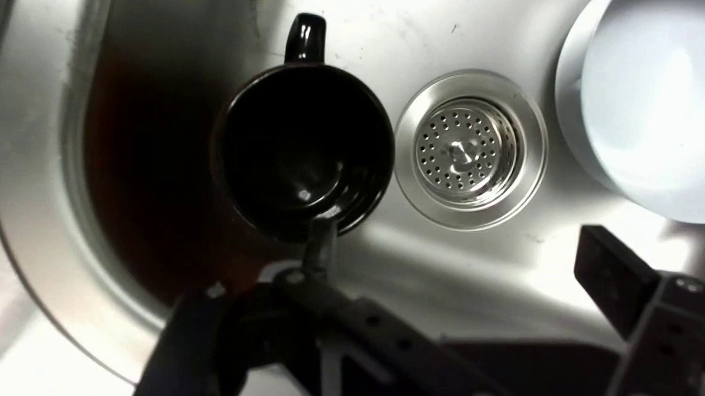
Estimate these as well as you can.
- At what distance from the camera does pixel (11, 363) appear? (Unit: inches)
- The camera is 13 inches from pixel (11, 363).
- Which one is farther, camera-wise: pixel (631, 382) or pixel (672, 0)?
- Pixel (672, 0), by depth.
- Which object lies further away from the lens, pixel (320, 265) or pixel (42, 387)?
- Pixel (42, 387), by depth.
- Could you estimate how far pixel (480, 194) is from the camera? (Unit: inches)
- 14 inches or so.
